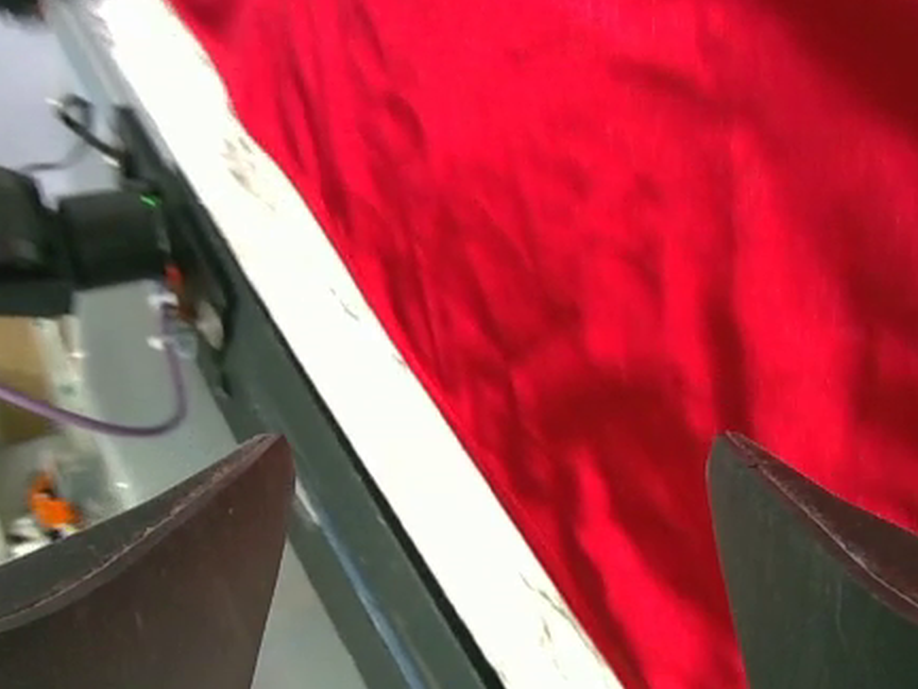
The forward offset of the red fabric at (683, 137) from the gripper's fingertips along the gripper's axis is 8.8 centimetres.
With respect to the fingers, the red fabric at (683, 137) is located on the right.
